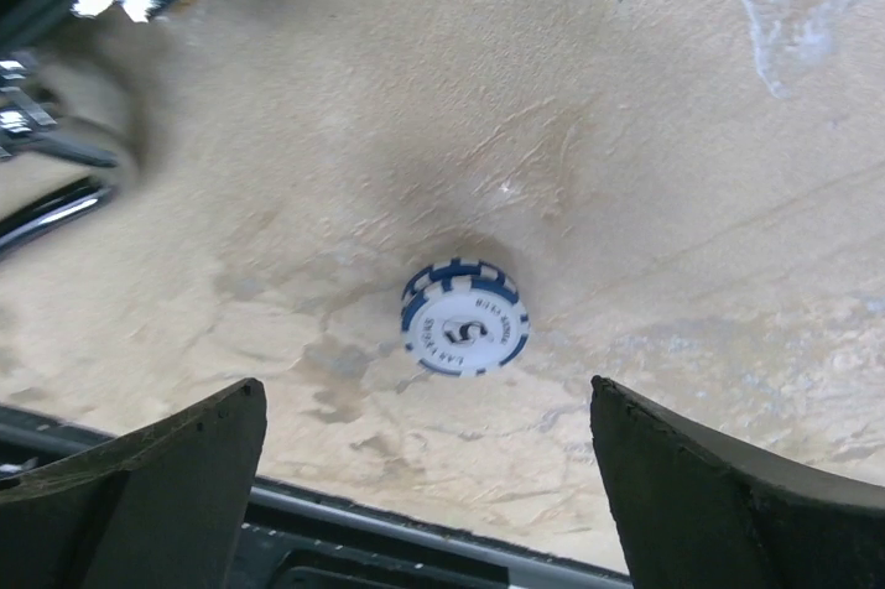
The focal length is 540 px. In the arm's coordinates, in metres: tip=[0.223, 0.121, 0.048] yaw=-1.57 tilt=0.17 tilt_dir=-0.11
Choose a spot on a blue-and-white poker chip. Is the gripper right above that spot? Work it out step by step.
Blue-and-white poker chip: at (466, 323)
Spot straight below the gripper: (426, 334)
Error right in the image ~ 0.012 m
Error up in the image ~ 0.005 m
Image right, in the arm's axes = (cos(yaw), sin(yaw)) = (cos(-1.57), sin(-1.57)) = (0.001, -1.000)
Image up, in the arm's axes = (-sin(yaw), cos(yaw)) = (1.000, 0.001)
Move = error right * image right + error up * image up = 0.012 * (0.001, -1.000) + 0.005 * (1.000, 0.001) = (0.005, -0.012) m
New position = tip + move = (0.223, 0.121) + (0.005, -0.012) = (0.228, 0.109) m
Distance to move = sqrt(0.005**2 + (-0.012)**2) = 0.013 m
Lined up (within 0.02 m)? 0.013 < 0.02, so yes
